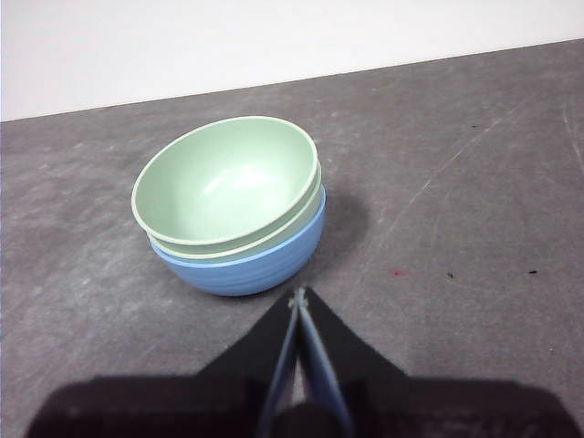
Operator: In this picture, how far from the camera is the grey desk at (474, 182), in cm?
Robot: The camera is 38.0 cm from the grey desk at (474, 182).
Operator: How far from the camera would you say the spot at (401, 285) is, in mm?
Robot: The depth is 295 mm.
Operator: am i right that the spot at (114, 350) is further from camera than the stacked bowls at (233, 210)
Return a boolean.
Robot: false
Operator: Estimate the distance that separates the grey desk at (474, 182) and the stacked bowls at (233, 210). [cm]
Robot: Straight line: 22.4 cm.
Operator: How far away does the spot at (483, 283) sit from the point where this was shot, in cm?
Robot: The spot at (483, 283) sits about 28.2 cm away.
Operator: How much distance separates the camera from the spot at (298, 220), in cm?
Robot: It's roughly 27.3 cm from the lens.
